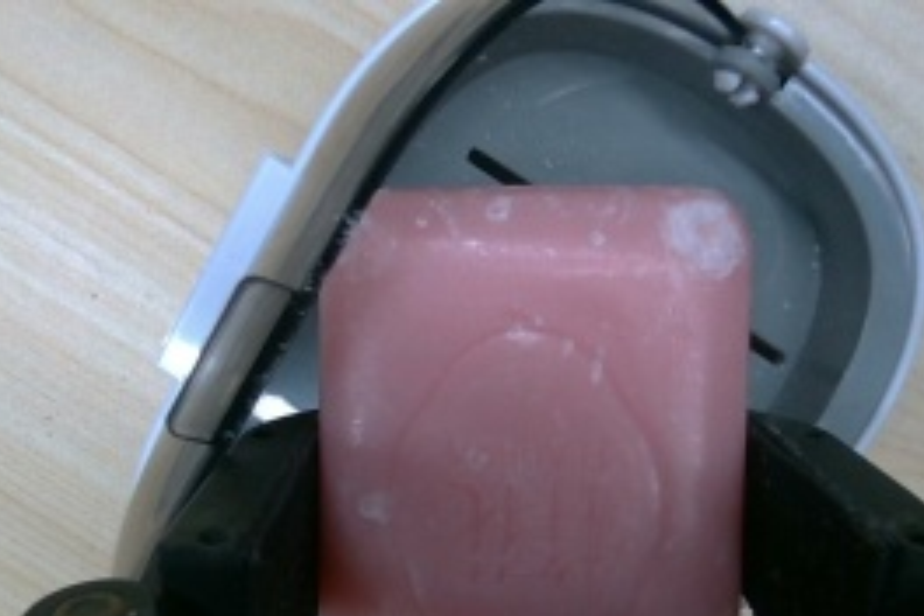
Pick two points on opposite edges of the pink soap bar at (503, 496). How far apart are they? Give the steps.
Actual size ~ 4.6 cm
Edges: (322, 495), (738, 499)
Size in the image = sqrt((738 - 322)**2 + (499 - 495)**2) = 416 px
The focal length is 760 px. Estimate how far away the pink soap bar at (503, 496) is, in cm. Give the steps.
Distance = focal length * actual size / size in the image = 760 * 4.6 / 416 = 8.4 cm
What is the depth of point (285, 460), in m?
0.085
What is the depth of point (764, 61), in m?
0.095
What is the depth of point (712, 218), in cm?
7.8
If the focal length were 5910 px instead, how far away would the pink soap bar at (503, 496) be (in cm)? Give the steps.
Distance = focal length * actual size / size in the image = 5910 * 4.6 / 416 = 65.4 cm
